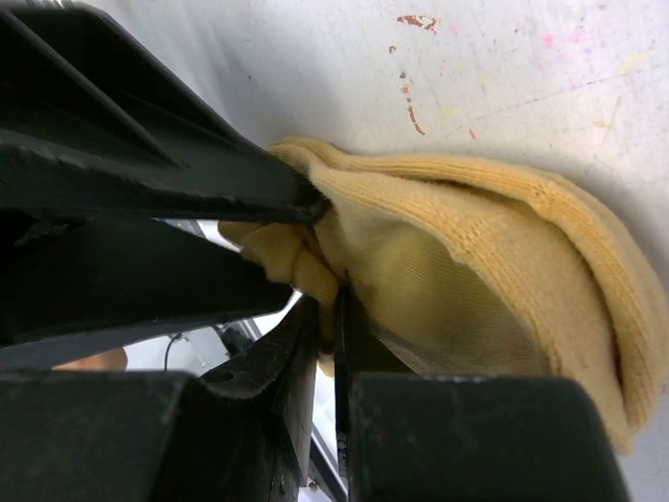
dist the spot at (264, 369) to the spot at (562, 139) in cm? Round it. 7
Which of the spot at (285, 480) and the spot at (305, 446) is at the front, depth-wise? spot at (285, 480)
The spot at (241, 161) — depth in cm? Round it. 11
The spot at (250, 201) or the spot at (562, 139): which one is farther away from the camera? spot at (250, 201)
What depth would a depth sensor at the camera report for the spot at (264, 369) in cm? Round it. 8
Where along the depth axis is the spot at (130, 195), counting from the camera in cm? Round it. 8
